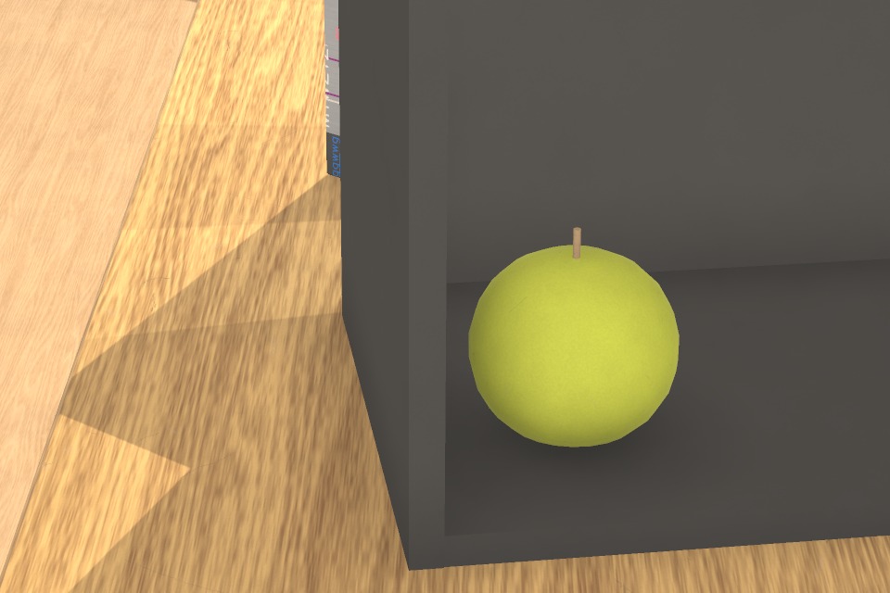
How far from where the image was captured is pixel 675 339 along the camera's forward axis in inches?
31.66

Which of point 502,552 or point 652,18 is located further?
point 652,18

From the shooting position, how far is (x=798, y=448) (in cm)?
82.0

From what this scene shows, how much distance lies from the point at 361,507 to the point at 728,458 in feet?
0.41

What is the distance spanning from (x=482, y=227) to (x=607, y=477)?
0.16 meters

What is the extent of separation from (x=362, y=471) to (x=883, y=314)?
22.0 centimetres

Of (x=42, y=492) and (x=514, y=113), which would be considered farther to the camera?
(x=514, y=113)

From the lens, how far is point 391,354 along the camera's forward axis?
0.78 meters

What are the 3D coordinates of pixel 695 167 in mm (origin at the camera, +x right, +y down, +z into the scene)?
(97, -50, 936)

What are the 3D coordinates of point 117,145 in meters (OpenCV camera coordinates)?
(-0.387, -0.179, 2.872)

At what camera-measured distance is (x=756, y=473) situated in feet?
2.64

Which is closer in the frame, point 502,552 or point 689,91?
point 502,552

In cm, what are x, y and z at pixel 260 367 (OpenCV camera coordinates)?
(-6.8, 2.6, 89.9)

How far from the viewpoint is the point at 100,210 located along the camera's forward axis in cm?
268.8

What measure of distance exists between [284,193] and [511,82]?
0.17 metres

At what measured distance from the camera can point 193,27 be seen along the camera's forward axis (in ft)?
4.13

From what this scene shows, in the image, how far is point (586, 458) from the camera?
2.666 ft

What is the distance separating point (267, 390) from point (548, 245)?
0.13m

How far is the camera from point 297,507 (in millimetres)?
804

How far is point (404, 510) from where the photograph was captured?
77.0 cm

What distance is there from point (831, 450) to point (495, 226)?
0.585ft
